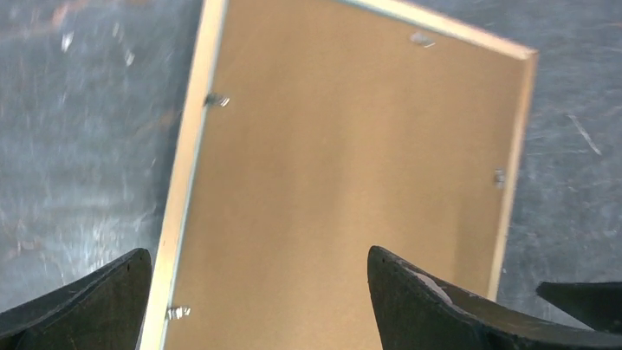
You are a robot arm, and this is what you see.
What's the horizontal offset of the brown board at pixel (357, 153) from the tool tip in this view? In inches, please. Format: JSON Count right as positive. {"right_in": 3.6}
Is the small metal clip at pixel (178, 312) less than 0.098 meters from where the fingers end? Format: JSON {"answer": false}
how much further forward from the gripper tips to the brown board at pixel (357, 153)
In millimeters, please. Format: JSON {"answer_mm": 183}
